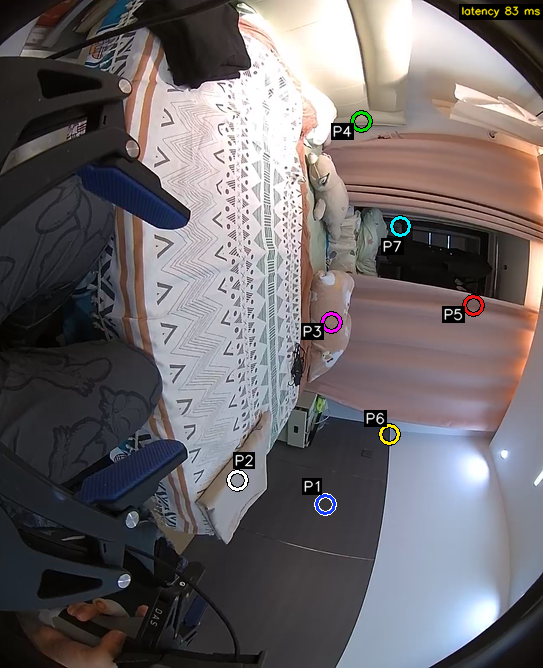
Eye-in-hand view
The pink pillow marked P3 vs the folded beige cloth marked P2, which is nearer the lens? The folded beige cloth is closest.
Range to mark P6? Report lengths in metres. About 2.09 m.
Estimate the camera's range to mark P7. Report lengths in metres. Somewhere near 2.28 m.
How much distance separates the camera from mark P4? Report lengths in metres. Looks like 1.29 m.
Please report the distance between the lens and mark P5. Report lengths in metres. The depth is 1.43 m.
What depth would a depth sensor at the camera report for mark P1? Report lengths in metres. Estimated at 1.48 m.
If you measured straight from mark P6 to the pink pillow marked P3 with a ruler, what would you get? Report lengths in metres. 1.48 m
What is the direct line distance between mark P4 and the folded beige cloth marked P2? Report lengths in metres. 2.22 m or so.
